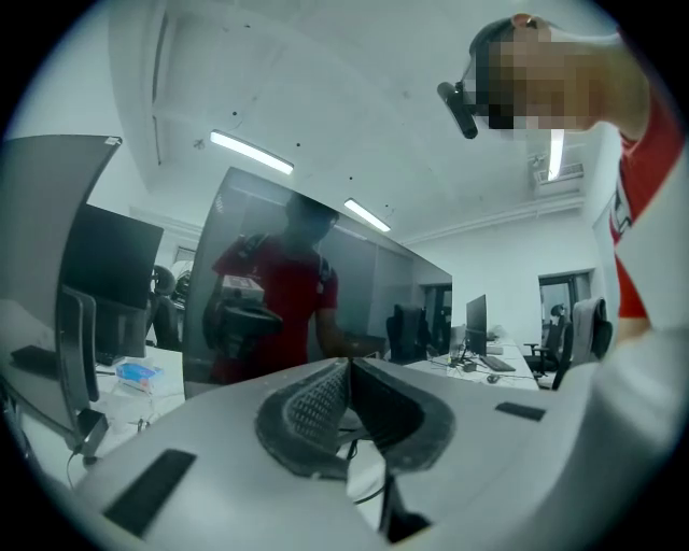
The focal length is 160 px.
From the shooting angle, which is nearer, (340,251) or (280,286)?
(280,286)

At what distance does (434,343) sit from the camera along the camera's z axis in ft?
1.371

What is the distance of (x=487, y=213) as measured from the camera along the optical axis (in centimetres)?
261.6

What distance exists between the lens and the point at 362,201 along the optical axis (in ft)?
10.953

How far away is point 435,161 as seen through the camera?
216.2 cm

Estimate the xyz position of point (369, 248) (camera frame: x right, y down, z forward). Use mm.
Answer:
(40, -47, 274)

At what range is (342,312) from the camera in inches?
9.46

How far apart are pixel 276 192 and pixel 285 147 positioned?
115.41 inches

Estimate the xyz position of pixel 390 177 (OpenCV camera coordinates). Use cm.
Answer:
(79.4, -180.2, 264.8)

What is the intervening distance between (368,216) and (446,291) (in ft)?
8.903

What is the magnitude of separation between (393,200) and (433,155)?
49.61 inches

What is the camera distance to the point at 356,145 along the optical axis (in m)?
2.131

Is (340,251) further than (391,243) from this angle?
No

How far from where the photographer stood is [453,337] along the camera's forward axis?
1181 millimetres

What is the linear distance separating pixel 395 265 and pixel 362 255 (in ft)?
0.301

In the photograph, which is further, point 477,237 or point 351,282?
point 477,237

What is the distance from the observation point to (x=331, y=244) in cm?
22.9

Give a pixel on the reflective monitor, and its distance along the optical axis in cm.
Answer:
(281, 290), 18.2 cm
